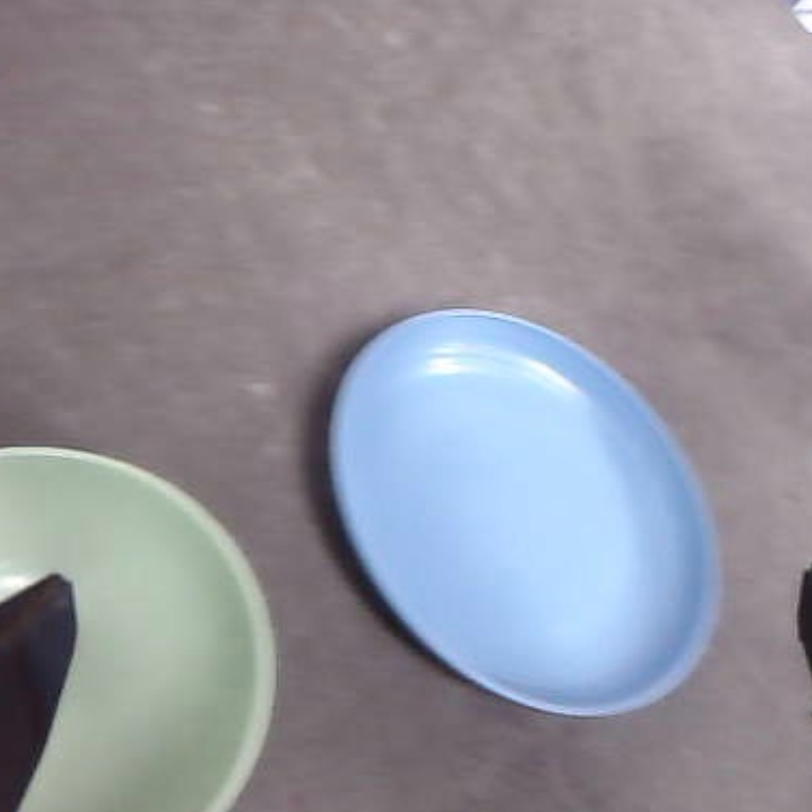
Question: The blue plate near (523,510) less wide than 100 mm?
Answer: no

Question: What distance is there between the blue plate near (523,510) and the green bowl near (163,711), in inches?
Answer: Best guess: 7.7 in.

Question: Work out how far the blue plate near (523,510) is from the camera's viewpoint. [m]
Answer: I'd say 0.469 m.

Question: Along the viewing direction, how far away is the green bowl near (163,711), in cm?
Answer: 33.3 cm from the camera.

